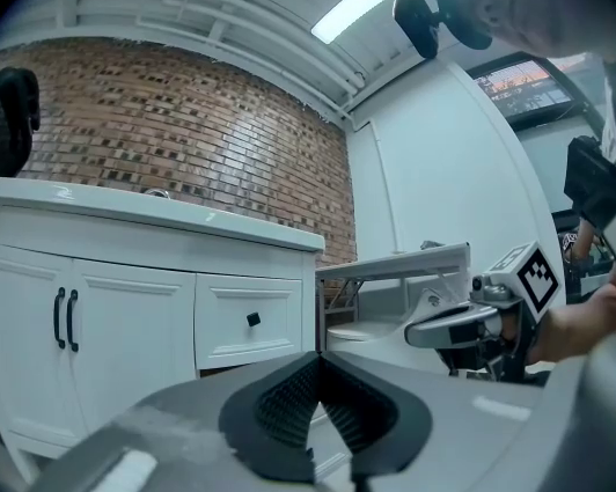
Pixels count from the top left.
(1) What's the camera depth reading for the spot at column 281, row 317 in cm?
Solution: 45.7
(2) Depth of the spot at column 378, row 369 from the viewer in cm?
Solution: 7.4
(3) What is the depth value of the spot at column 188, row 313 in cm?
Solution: 32.6
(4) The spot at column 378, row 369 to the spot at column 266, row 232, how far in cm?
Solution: 41.5
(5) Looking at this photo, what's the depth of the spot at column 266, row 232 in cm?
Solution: 45.0
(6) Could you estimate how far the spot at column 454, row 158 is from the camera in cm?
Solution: 95.4
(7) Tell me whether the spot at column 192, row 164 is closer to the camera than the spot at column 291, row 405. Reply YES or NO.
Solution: NO
